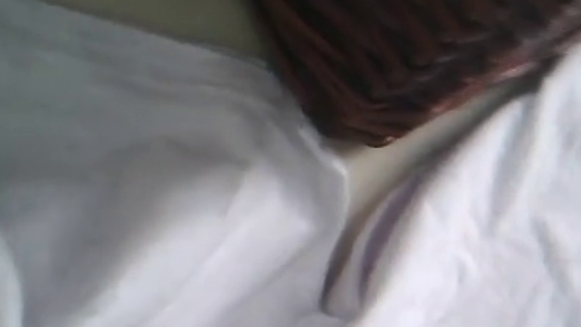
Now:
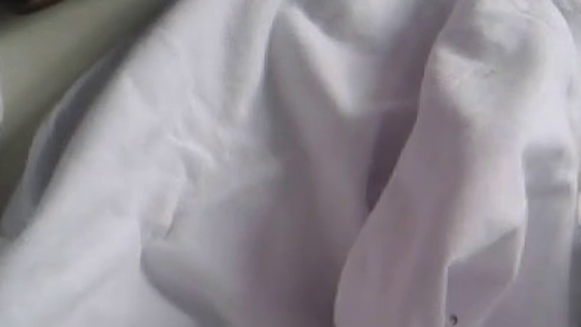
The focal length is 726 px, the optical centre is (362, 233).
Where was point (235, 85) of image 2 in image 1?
[500, 208]
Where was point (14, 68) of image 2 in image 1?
[350, 185]
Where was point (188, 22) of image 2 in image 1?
[471, 157]
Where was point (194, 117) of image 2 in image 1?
[468, 232]
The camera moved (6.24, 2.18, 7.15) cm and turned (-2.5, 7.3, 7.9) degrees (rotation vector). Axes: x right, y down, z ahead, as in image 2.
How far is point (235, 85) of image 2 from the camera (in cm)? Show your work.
In image 1: (500, 208)
Lens distortion: small
With the camera's turn undone = (500, 208) rotated by (2.5, -7.3, -7.9) degrees = (400, 165)
Parallax in x = 400 - 235 = 165 px
Pixels from centre = 400 - 362 = 38 px
Depth = (focal length * move right - pixels from centre * move ahead) / parallax = (726 * 6.24 - 38 * 7.15) / 165 = (4530.24 - 271.7) / 165 = 4258.54 / 165 = 25.8 cm
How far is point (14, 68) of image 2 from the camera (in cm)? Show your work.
In image 1: (350, 185)
Lens distortion: small
With the camera's turn undone = (350, 185) rotated by (2.5, -7.3, -7.9) degrees = (248, 161)
Parallax in x = 248 - 14 = 234 px
Pixels from centre = 248 - 362 = -114 px
Depth = (focal length * move right - pixels from centre * move ahead) / parallax = (726 * 6.24 - (-114) * 7.15) / 234 = (4530.24 - (-815.1)) / 234 = 5345.34 / 234 = 22.8 cm
